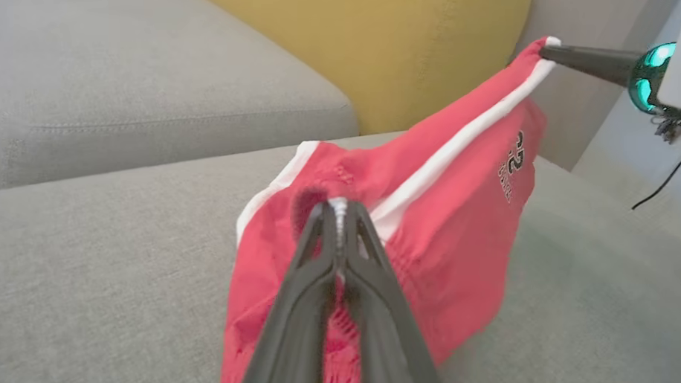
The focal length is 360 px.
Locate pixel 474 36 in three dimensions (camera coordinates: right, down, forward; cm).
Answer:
(24.7, -28.6, 65.9)

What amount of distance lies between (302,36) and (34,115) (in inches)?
23.63

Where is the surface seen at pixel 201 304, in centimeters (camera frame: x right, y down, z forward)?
(-7.8, 6.4, 20.4)

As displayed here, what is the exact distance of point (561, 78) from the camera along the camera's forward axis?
75.0 centimetres

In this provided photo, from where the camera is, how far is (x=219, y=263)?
0.761 ft

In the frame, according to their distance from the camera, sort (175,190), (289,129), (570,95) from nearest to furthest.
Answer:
(175,190)
(289,129)
(570,95)

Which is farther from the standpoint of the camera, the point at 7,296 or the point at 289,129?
the point at 289,129

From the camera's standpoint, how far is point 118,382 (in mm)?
162

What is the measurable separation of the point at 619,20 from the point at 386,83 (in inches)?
17.68

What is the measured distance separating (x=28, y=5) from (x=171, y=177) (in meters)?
0.635

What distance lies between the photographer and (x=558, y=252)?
34.3 cm

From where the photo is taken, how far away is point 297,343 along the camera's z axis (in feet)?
0.209

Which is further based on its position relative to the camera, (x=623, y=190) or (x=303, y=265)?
(x=623, y=190)

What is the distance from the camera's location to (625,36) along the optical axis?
656 mm

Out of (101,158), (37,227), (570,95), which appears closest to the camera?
(37,227)

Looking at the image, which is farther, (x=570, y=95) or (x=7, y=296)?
(x=570, y=95)

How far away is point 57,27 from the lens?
56.5 centimetres

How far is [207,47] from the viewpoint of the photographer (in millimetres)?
636

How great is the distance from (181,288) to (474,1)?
25.31 inches

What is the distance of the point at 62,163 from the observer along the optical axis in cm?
40.2

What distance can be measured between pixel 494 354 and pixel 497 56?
688mm

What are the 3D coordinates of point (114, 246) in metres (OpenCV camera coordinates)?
(-0.143, 0.035, 0.227)

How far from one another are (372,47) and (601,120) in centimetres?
62.5
